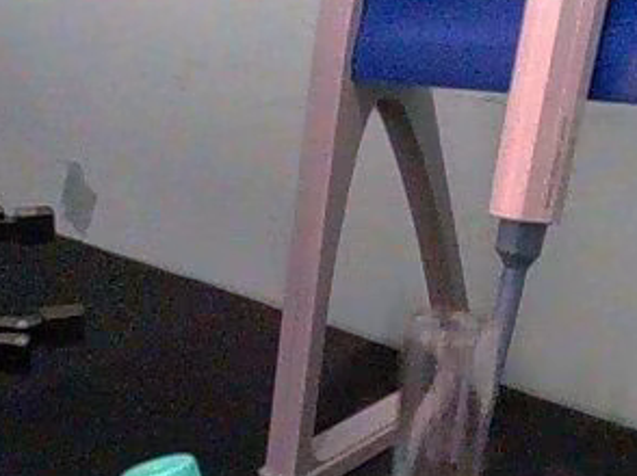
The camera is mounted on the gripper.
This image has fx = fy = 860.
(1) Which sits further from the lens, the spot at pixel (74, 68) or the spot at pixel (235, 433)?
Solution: the spot at pixel (74, 68)
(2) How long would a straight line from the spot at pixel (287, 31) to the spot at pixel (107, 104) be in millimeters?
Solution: 252 millimetres
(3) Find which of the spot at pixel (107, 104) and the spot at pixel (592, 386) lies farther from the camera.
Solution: the spot at pixel (107, 104)
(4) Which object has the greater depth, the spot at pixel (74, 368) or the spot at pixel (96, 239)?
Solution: the spot at pixel (96, 239)
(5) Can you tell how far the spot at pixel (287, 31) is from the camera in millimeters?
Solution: 606 millimetres
